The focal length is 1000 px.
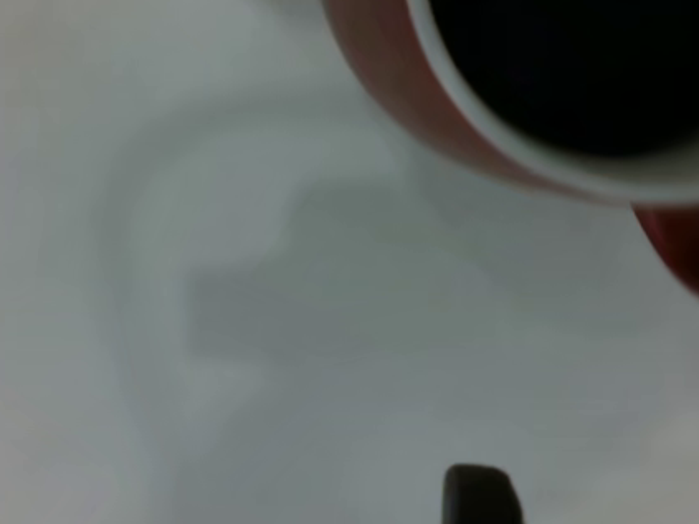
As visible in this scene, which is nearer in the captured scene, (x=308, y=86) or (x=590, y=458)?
(x=308, y=86)

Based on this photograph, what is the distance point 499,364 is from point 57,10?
0.14 meters

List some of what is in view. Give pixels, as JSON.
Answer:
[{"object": "cup", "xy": [372, 40]}]

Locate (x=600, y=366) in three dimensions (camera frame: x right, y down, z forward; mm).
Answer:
(66, 28, 270)

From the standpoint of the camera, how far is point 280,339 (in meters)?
0.26

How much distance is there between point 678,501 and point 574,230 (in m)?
0.08

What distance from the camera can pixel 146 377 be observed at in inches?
10.11

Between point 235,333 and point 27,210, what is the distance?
0.06 metres

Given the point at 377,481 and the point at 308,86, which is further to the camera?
the point at 377,481

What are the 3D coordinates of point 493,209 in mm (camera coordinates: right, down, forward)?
(36, -13, 255)

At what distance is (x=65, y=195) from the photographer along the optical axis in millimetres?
243

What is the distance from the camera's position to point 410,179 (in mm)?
251

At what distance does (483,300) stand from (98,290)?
98 millimetres

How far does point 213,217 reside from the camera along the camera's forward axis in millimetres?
248

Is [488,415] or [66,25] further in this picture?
[488,415]

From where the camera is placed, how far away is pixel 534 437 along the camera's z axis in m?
0.27

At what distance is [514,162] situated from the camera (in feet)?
0.53

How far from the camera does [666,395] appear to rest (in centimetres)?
27.4
